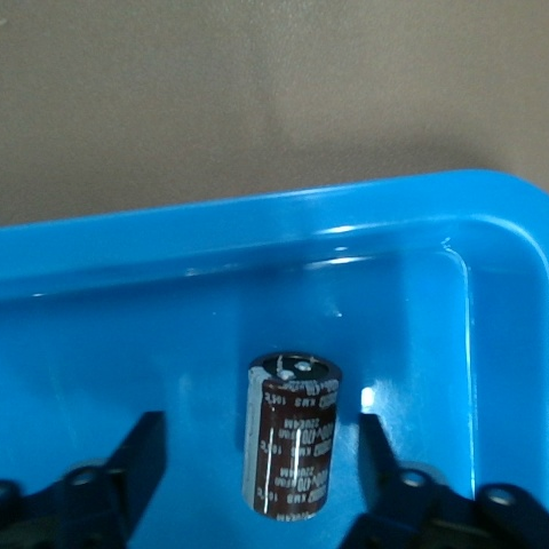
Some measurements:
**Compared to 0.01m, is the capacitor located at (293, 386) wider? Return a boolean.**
true

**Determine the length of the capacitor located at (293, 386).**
0.053m

